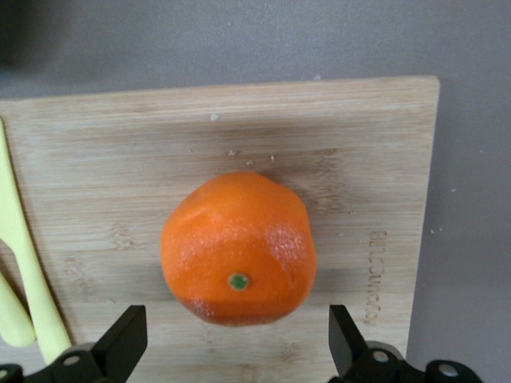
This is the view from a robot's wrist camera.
Query: Teleop here, how wide is the orange so I can set the jaws (millimetres)?
Result: About 66 millimeters.
Query: Can you estimate how far the cutting board seen at (107, 163) is from the orange seen at (238, 254) (millimetres)?
Result: Estimated: 99 millimeters.
Query: The orange is how far from the camera (millimetres)?
Result: It's roughly 122 millimeters from the lens.
